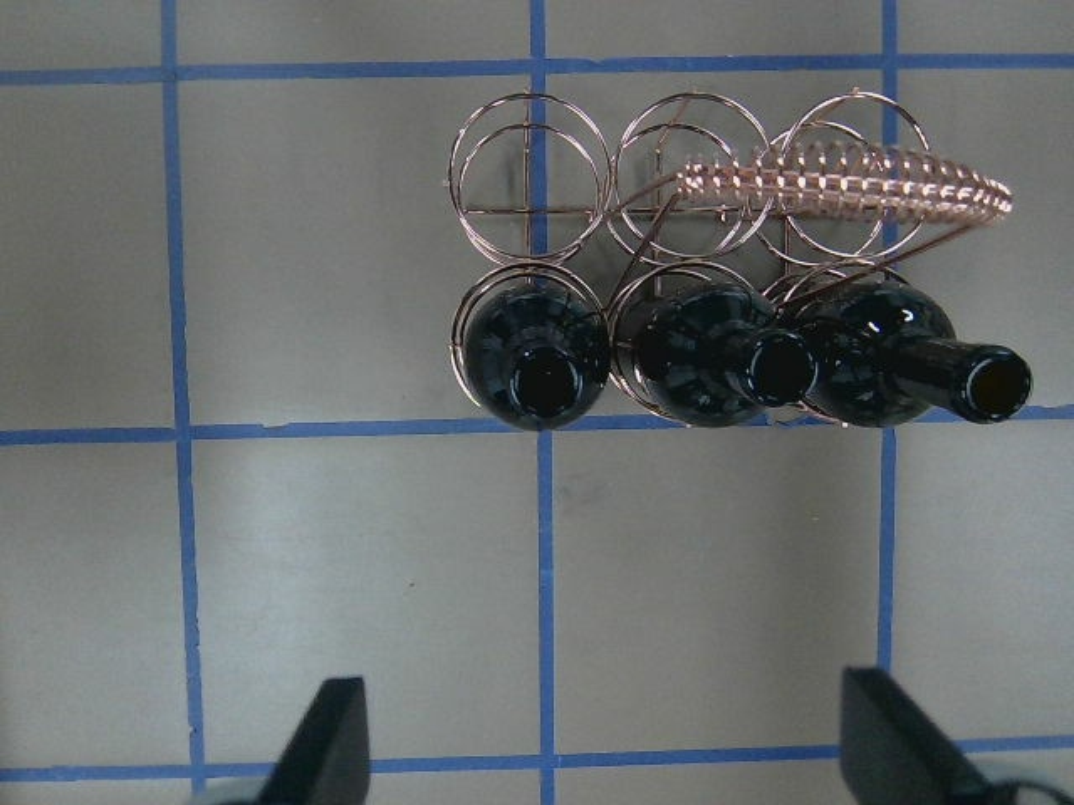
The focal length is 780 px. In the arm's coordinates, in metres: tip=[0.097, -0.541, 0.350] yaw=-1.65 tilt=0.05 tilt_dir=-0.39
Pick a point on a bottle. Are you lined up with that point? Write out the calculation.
Bottle: at (893, 361)
Where the gripper would land: (553, 466)
Error right in the picture ≈ 0.127 m
Error up in the picture ≈ 0.065 m
Picture right, in the arm's axes = (cos(yaw), sin(yaw)) = (cos(-1.65), sin(-1.65)) = (-0.079, -0.997)
Picture up, in the arm's axes = (-sin(yaw), cos(yaw)) = (0.997, -0.079)
Move = error right * picture right + error up * picture up = 0.127 * (-0.079, -0.997) + 0.065 * (0.997, -0.079) = (0.055, -0.132) m
New position = tip + move = (0.097, -0.541) + (0.055, -0.132) = (0.152, -0.673) m
Distance to move = sqrt(0.055^2 + (-0.132)^2) = 0.143 m
Lined up (within 0.02 m)? 0.143 >= 0.02, so no
